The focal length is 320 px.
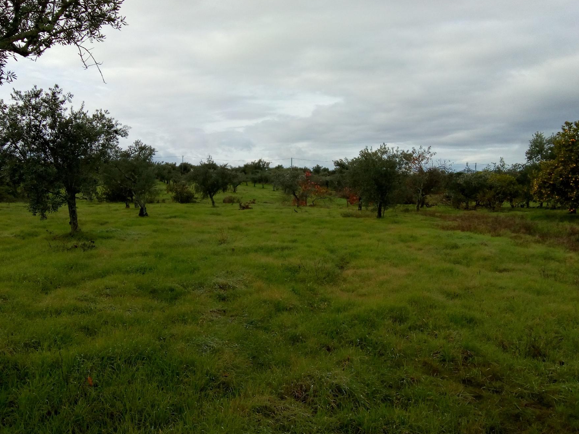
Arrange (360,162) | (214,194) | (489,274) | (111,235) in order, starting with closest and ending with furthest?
(489,274) → (111,235) → (360,162) → (214,194)

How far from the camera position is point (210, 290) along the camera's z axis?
1000 centimetres

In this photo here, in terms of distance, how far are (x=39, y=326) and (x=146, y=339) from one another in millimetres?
2446

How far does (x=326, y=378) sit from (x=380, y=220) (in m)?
23.3

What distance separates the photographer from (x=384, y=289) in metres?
10.5

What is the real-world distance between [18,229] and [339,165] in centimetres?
6005

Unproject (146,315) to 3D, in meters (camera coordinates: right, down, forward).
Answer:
(-3.46, 2.38, 7.84)

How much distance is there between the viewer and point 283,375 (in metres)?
5.83

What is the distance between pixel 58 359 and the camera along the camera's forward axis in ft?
18.5

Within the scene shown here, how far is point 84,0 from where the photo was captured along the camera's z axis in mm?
5652

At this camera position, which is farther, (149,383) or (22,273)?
(22,273)

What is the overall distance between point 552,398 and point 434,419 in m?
2.38

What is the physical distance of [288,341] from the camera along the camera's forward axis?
716 cm

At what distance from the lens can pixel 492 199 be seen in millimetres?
37828

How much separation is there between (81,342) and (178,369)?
2199 mm

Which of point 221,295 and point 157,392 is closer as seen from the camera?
point 157,392

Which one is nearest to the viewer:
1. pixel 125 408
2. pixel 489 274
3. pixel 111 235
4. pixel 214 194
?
pixel 125 408

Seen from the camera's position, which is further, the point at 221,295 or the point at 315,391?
the point at 221,295

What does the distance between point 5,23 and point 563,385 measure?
11.2 meters

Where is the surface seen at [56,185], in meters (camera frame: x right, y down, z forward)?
(-11.53, -1.56, 16.06)

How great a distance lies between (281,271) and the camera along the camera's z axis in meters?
12.2

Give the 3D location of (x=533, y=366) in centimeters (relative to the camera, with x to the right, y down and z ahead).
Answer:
(481, 295, 639)

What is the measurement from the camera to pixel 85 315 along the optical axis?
7660mm
